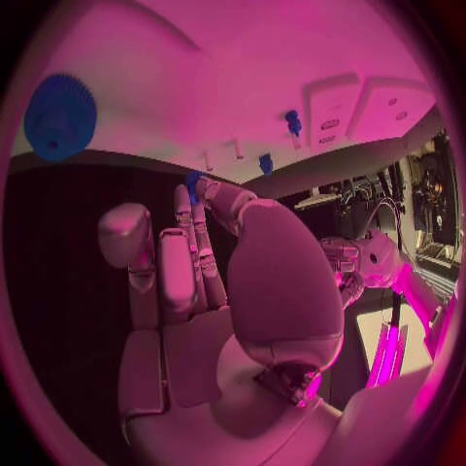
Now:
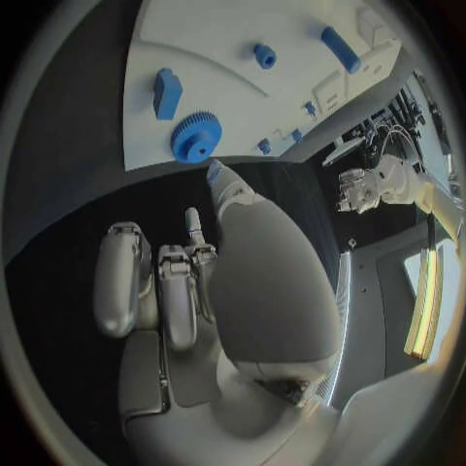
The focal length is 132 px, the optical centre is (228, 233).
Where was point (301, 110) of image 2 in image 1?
[279, 121]
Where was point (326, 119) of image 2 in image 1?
[311, 158]
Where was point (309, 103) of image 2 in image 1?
[293, 113]
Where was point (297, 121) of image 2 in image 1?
[270, 140]
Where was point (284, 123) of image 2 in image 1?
[249, 133]
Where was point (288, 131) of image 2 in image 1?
[254, 152]
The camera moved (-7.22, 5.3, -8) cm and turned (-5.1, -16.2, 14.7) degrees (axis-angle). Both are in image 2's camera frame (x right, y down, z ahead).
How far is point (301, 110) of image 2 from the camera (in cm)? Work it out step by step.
Match in image 1: (279, 121)
Lens distortion: too large to triangulate
Estimated depth ~ 17.1 cm
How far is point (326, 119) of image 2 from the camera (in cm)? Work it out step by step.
Match in image 1: (311, 158)
Lens distortion: too large to triangulate
Estimated depth ~ 23.7 cm
